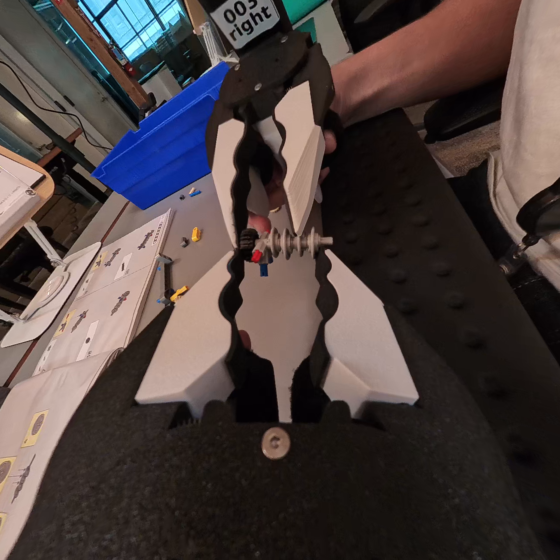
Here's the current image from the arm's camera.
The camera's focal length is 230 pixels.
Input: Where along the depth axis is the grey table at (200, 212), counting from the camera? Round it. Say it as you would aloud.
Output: thirty-eight centimetres
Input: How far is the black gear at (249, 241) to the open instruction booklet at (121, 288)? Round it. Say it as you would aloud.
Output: thirty-one centimetres
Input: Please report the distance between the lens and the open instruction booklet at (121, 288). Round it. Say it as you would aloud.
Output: thirty-five centimetres
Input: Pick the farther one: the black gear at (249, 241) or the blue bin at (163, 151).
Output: the blue bin
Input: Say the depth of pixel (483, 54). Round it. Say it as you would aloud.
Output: twenty-two centimetres
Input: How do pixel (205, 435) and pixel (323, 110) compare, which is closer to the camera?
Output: pixel (205, 435)
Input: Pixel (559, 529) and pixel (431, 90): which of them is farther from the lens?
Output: pixel (431, 90)
